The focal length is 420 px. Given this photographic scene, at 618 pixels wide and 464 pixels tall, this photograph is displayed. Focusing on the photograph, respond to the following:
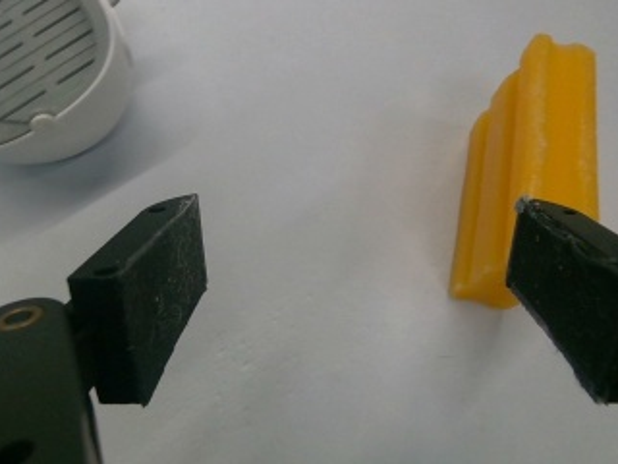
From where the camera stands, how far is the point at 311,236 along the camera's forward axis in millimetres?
209

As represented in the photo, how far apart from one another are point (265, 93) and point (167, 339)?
185mm

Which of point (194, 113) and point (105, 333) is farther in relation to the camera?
point (194, 113)

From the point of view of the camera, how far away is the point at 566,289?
8.2 cm

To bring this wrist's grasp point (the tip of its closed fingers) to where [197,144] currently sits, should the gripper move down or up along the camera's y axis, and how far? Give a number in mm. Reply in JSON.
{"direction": "up", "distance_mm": 42}

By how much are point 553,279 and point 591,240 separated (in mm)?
11

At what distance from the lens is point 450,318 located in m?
0.196

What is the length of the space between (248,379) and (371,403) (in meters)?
0.054

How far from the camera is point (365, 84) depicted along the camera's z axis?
249 mm

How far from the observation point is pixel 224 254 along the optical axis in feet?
0.665

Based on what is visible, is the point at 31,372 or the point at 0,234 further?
the point at 0,234

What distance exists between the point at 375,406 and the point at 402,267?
66 mm

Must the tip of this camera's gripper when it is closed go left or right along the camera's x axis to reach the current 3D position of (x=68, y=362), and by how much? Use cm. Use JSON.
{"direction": "left", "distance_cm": 4.5}

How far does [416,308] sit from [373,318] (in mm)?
21

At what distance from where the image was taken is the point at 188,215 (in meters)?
0.099

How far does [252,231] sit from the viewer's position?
8.18 inches

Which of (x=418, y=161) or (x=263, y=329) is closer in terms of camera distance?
(x=263, y=329)

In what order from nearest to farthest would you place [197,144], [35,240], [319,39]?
[35,240] → [197,144] → [319,39]

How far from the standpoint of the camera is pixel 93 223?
0.676ft

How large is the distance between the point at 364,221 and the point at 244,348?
0.278 ft

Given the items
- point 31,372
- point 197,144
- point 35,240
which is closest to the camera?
point 31,372

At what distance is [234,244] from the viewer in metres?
0.205

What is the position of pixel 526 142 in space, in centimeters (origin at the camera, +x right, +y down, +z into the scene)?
(8.5, -3.5, 15.8)

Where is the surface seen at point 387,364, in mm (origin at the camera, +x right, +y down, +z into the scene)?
(35, 59, 186)

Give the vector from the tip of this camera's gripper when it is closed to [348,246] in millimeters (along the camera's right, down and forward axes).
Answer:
(10, 12, 100)

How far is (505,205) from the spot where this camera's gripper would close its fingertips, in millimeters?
90

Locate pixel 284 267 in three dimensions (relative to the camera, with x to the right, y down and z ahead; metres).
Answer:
(-0.011, 0.017, 0.201)
